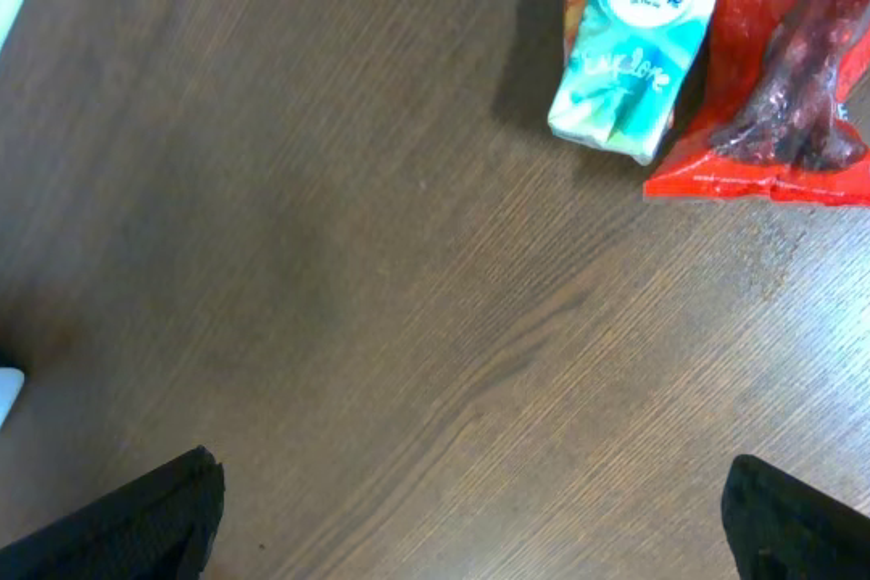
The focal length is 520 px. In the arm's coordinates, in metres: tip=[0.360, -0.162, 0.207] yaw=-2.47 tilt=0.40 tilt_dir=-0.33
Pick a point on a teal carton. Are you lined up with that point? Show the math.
Teal carton: at (627, 65)
Going straight down, the gripper lands at: (554, 314)
Error right in the image ≈ 0.034 m
Error up in the image ≈ 0.122 m
Image right, in the arm's axes = (cos(yaw), sin(yaw)) = (cos(-2.47), sin(-2.47)) = (-0.783, -0.622)
Image up, in the arm's axes = (-sin(yaw), cos(yaw)) = (0.622, -0.783)
Move = error right × image right + error up × image up = 0.034 × (-0.783, -0.622) + 0.122 × (0.622, -0.783) = (0.049, -0.117) m
Goal = tip + move = (0.360, -0.162) + (0.049, -0.117) = (0.409, -0.279) m
Distance to move = √(0.049² + (-0.117)²) = 0.127 m
Lined up (within 0.02 m)? 0.127 ≥ 0.02, so no
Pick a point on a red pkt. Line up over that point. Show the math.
Red pkt: at (790, 120)
Going straight down, the gripper lands at: (554, 314)
Error right in the image ≈ 0.102 m
Error up in the image ≈ 0.094 m
Image right, in the arm's axes = (cos(yaw), sin(yaw)) = (cos(-2.47), sin(-2.47)) = (-0.783, -0.622)
Image up, in the arm's axes = (-sin(yaw), cos(yaw)) = (0.622, -0.783)
Move = error right × image right + error up × image up = 0.102 × (-0.783, -0.622) + 0.094 × (0.622, -0.783) = (-0.021, -0.137) m
Goal = tip + move = (0.360, -0.162) + (-0.021, -0.137) = (0.339, -0.299) m
Distance to move = √((-0.021)² + (-0.137)²) = 0.139 m
Lined up to begin with (within 0.02 m)? 0.139 ≥ 0.02, so no
